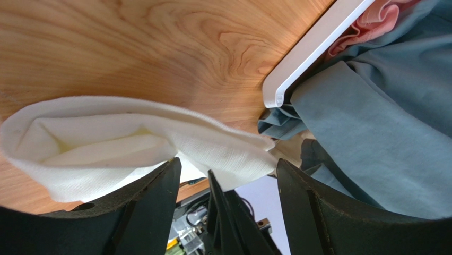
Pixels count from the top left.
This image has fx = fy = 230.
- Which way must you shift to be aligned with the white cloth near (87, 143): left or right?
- Left.
